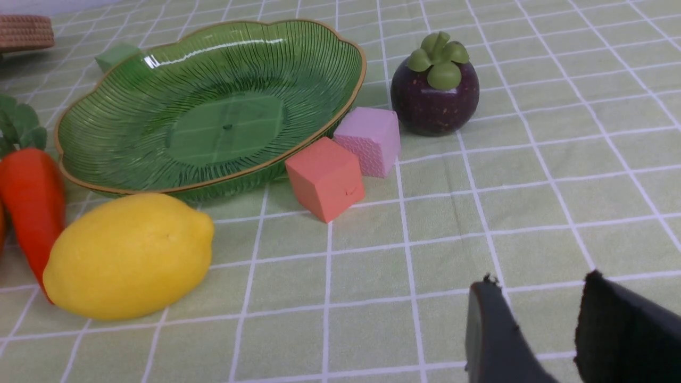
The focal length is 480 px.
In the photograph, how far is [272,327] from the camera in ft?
0.86

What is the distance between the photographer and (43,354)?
10.86 inches

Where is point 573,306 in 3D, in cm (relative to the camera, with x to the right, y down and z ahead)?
(11.1, 5.3, 24.2)

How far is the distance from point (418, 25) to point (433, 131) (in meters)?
0.20

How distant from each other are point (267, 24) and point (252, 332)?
0.31 metres

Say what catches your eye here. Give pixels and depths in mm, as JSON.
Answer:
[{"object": "lemon", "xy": [128, 256], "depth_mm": 244}]

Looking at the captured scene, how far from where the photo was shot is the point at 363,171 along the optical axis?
33.8 cm

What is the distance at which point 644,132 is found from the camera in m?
0.33

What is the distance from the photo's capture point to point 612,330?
0.09 m

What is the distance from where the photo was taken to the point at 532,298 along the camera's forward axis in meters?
0.25

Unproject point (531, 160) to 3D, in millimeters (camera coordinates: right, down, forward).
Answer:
(121, -27, 324)

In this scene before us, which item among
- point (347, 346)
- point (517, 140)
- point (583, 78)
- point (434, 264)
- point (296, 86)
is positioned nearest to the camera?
point (347, 346)

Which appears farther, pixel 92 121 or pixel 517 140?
pixel 92 121

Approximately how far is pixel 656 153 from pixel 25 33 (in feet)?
1.99

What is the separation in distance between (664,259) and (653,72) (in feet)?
0.62

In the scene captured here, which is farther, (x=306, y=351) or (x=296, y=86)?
(x=296, y=86)

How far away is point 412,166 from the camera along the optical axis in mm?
341

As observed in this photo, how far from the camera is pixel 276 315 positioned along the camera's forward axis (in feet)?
0.88
